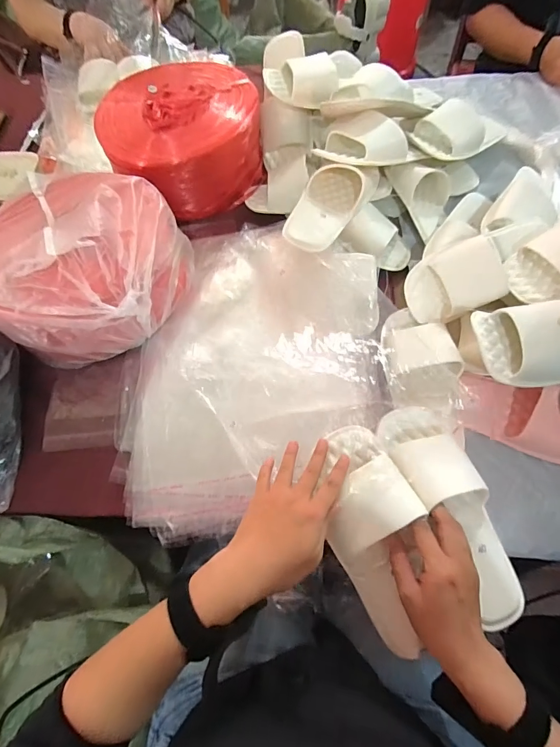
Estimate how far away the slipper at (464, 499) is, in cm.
41.5
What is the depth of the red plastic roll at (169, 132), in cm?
67.5
